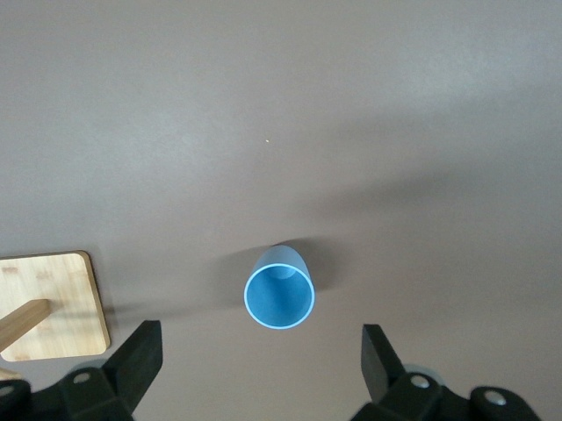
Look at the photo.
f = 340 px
Query: For this image, determine the depth of the spot at pixel 331,161. Report lengths in cm. A rough figure will do. Say it as you would aloud.
Result: Forty-five centimetres.
Query: What is the depth value of the spot at pixel 18,274 in cm? A rough figure will do. Say it as you would aloud.
Result: Forty-eight centimetres.
Query: The spot at pixel 498,401: more than 7 centimetres from the lens or not?
Result: Yes.
Query: what is distance of the spot at pixel 93,126 to the camera
Report lengths in cm. A rough figure will do. Say it as you would aloud.
Result: Forty-four centimetres.
